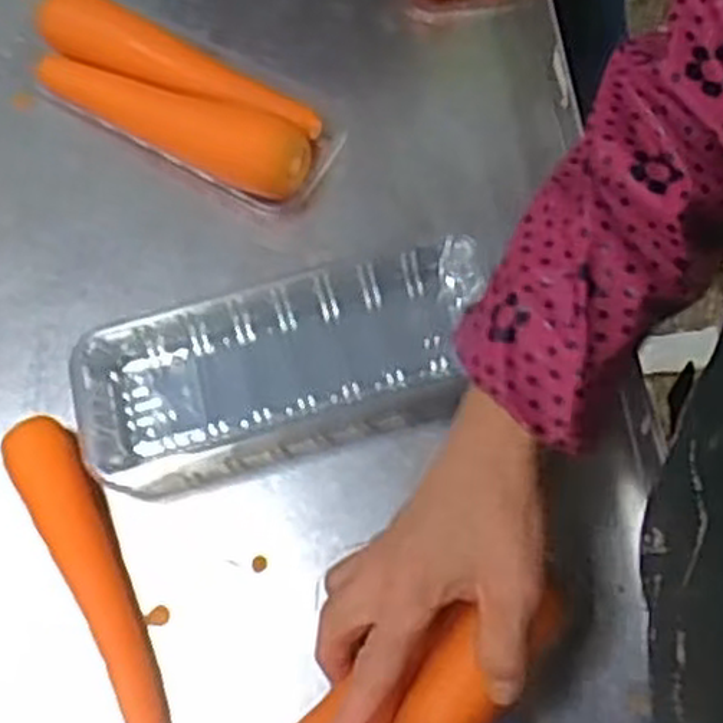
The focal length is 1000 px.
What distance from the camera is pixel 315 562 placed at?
564mm

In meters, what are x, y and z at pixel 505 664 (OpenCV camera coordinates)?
(0.064, 0.131, 0.450)

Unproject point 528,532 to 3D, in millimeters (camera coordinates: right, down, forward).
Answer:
(72, 72, 436)

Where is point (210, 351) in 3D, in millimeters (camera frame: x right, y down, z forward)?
(-87, -7, 589)

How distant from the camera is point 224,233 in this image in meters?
0.639

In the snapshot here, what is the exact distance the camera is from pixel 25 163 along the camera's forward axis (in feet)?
2.176

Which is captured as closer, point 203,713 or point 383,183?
point 203,713

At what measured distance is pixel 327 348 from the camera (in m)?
0.595

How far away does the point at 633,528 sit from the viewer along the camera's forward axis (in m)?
0.581

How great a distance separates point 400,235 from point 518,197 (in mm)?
83

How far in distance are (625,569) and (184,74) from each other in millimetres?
411

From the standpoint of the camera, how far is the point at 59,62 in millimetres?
662

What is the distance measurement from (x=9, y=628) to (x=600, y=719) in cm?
31.9

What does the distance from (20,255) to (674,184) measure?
1.355 ft

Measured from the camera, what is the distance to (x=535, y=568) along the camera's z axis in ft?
1.431

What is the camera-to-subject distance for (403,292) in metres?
0.593

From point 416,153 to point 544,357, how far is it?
0.255 metres

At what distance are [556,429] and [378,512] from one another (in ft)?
0.530

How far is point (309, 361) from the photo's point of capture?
1.950 ft
